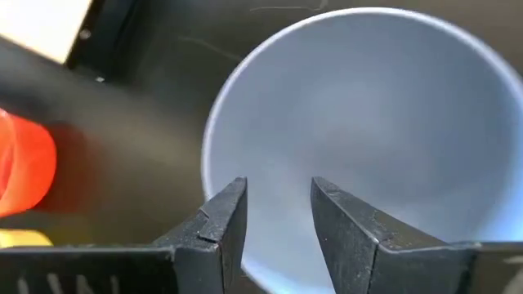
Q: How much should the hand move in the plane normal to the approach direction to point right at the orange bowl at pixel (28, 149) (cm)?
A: Left 24.0 cm; down 3.9 cm.
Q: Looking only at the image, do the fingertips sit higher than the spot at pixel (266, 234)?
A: Yes.
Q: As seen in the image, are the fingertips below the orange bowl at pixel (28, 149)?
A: Yes.
